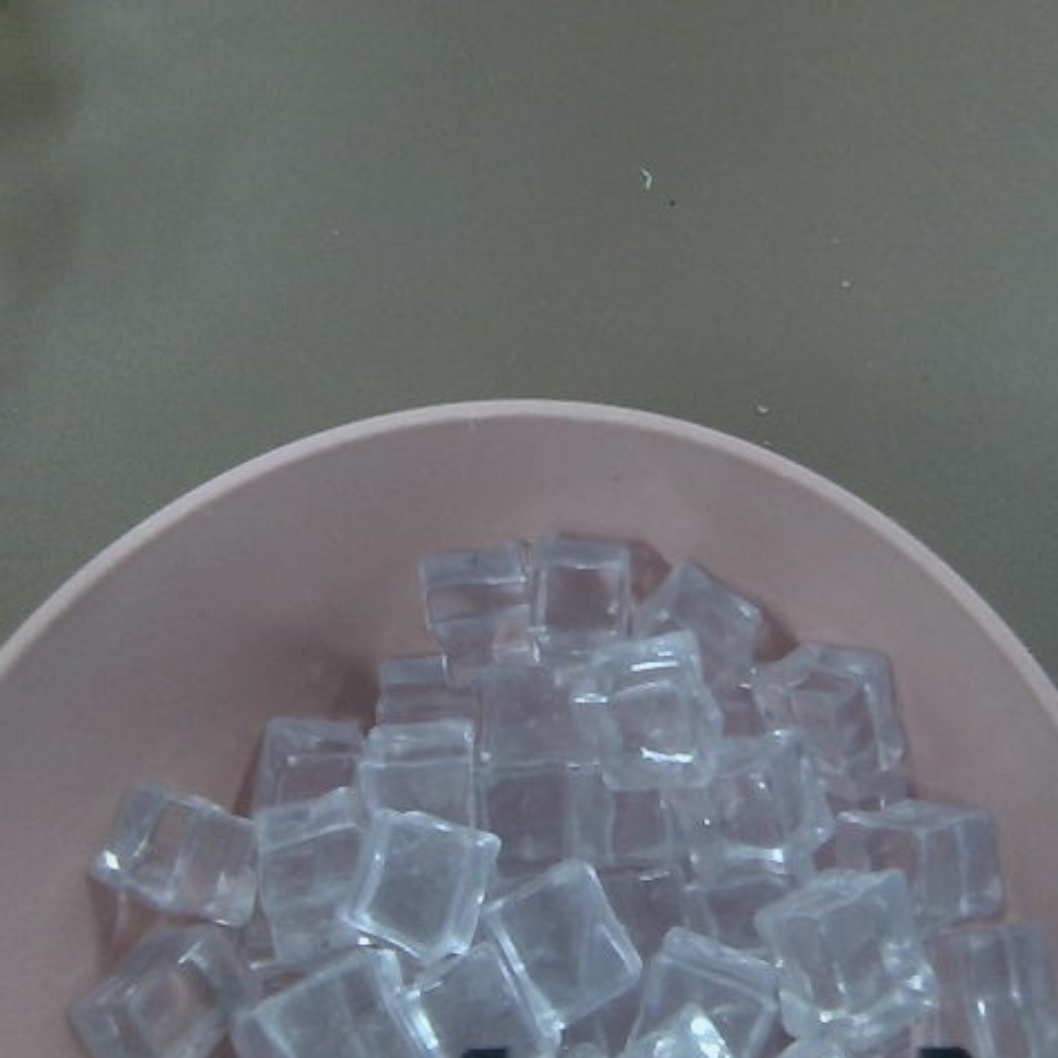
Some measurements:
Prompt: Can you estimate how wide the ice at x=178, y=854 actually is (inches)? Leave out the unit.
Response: 1.2

